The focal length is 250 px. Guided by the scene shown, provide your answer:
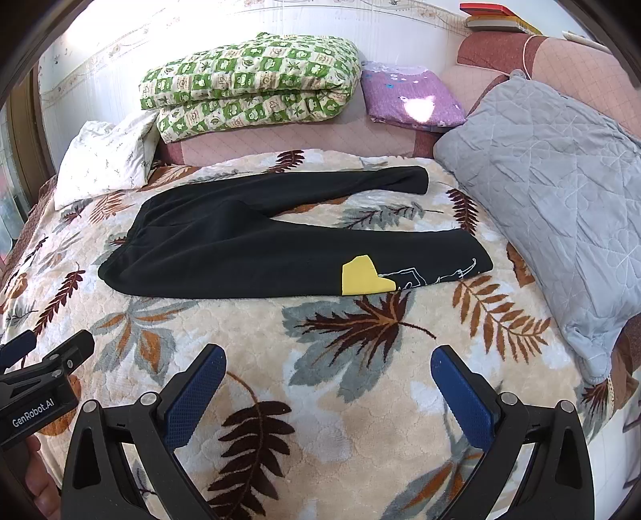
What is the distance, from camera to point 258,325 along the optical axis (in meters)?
0.234

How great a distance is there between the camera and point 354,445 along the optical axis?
15.4 centimetres

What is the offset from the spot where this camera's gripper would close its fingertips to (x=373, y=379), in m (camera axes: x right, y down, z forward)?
(0.038, 0.051, 0.065)

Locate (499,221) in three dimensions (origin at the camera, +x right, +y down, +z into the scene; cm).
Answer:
(31.3, -10.0, 36.1)

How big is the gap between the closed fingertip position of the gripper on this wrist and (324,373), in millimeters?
85

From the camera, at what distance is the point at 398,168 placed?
41.6cm

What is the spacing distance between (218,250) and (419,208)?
322 millimetres

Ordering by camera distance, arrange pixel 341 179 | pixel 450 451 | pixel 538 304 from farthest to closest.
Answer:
pixel 341 179
pixel 538 304
pixel 450 451

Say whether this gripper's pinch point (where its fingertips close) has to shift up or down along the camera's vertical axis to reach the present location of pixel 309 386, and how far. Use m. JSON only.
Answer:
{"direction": "down", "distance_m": 0.055}

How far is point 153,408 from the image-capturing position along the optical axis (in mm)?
58

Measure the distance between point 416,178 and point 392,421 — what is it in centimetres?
39.3

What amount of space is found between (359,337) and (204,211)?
0.309 meters

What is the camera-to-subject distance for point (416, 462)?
0.140 meters

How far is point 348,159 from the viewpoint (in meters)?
0.529

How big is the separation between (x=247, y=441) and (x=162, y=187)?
1.833ft

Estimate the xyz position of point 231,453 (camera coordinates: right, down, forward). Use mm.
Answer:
(-74, 138, 144)

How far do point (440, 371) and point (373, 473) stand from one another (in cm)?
11.1

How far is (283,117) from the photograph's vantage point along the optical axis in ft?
1.492

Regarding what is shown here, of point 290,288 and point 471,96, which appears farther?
point 471,96

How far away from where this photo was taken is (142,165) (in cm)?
42.9

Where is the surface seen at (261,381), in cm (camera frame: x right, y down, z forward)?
(-5.6, 9.0, 19.2)

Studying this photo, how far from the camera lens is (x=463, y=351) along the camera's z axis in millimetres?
206

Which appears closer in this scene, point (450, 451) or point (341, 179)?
point (450, 451)

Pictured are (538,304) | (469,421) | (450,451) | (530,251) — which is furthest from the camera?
(530,251)

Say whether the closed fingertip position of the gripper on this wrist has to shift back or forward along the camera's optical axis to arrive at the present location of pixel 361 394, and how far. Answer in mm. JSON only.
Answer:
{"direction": "forward", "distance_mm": 56}

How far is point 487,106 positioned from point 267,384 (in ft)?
2.253
